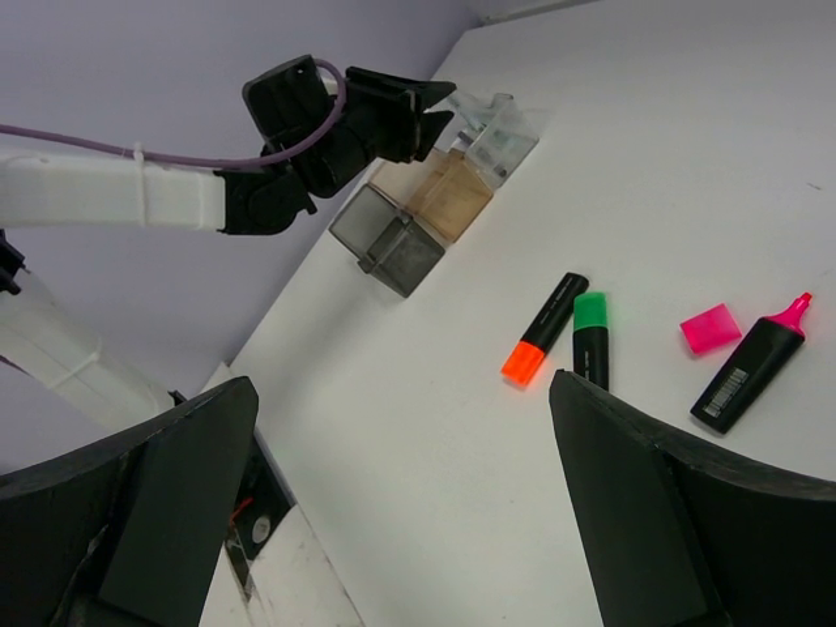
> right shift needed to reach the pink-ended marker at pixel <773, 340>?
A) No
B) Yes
B
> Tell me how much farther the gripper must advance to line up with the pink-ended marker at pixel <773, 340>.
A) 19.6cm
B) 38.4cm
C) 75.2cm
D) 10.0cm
D
